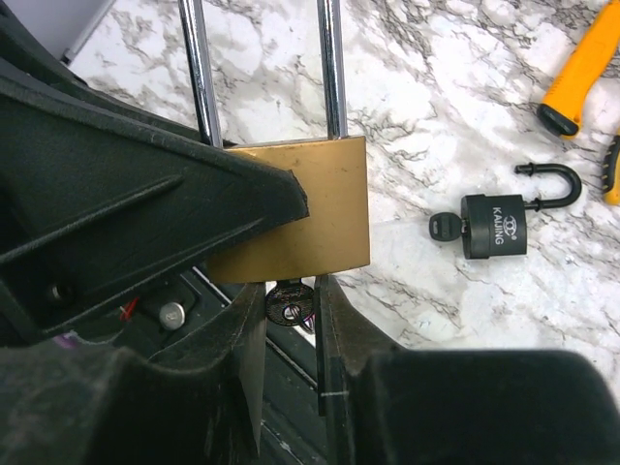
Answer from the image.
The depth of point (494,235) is 32.0 cm.
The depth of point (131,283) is 10.6 cm.
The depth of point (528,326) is 33.3 cm.
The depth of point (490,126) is 35.3 cm.
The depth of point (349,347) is 7.9 cm.
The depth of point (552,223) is 33.5 cm.
